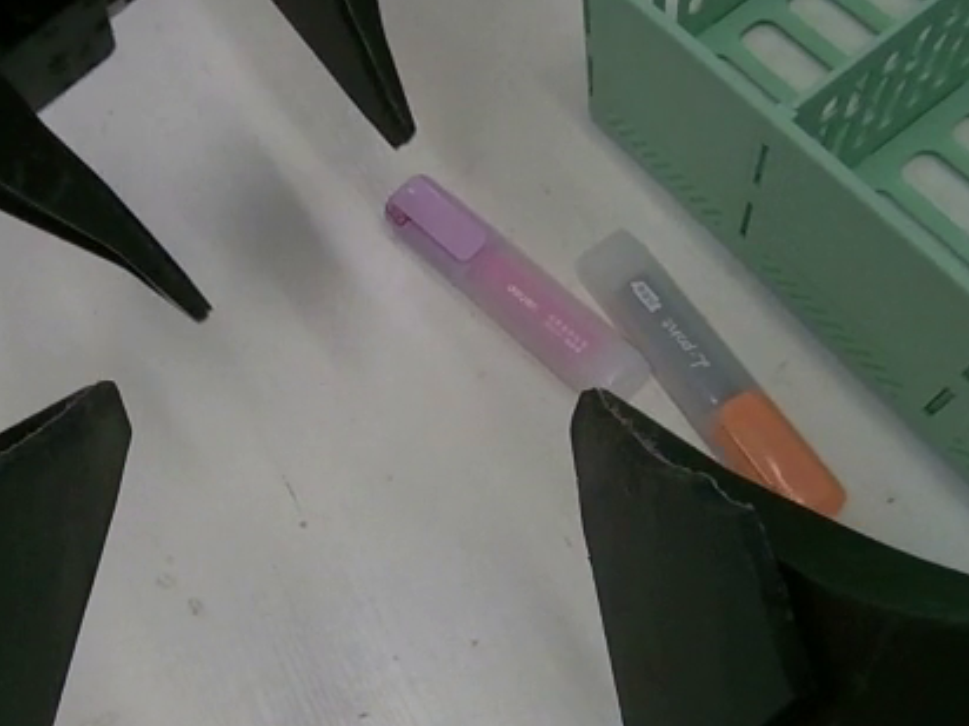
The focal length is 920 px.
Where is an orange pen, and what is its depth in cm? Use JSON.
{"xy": [697, 367], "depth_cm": 31.1}
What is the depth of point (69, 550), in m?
0.125
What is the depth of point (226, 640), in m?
0.321
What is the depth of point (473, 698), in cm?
29.6
